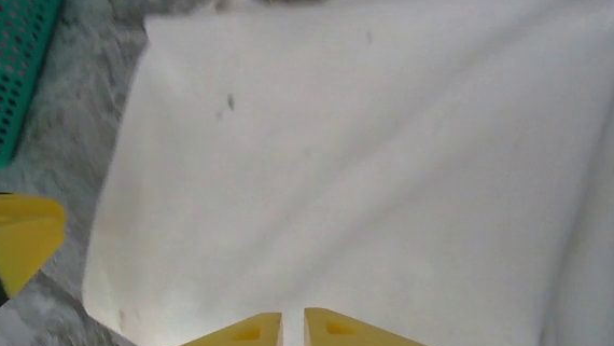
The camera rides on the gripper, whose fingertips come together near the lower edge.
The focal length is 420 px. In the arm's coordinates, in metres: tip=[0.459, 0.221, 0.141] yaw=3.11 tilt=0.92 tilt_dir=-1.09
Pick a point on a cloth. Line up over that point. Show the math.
Cloth: at (399, 154)
Spot straight below the gripper: (437, 318)
Offset right in the picture ≈ -0.008 m
Offset up in the picture ≈ 0.079 m
Picture right, in the arm's axes = (cos(yaw), sin(yaw)) = (cos(3.11), sin(3.11)) = (-1.000, 0.032)
Picture up, in the arm's axes = (-sin(yaw), cos(yaw)) = (-0.032, -1.000)
Move = offset right * picture right + offset up * picture up = -0.008 * (-1.000, 0.032) + 0.079 * (-0.032, -1.000) = (0.005, -0.079) m
Goal = tip + move = (0.459, 0.221) + (0.005, -0.079) = (0.464, 0.142) m
Distance to move = sqrt(0.005^2 + (-0.079)^2) = 0.079 m
Lined up before moving (within 0.02 m)? 0.079 >= 0.02, so no
